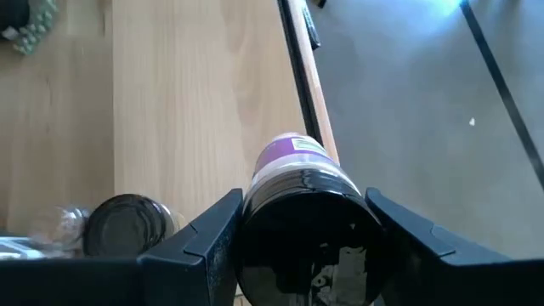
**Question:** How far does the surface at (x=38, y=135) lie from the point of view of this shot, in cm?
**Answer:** ~29.9 cm

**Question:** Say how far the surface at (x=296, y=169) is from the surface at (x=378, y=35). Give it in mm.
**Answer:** ~1644 mm

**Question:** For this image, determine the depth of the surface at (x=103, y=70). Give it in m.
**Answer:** ~0.333 m

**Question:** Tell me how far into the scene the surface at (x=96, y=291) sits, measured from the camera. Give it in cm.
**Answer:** ~3.5 cm

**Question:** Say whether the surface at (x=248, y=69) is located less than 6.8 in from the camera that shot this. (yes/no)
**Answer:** no

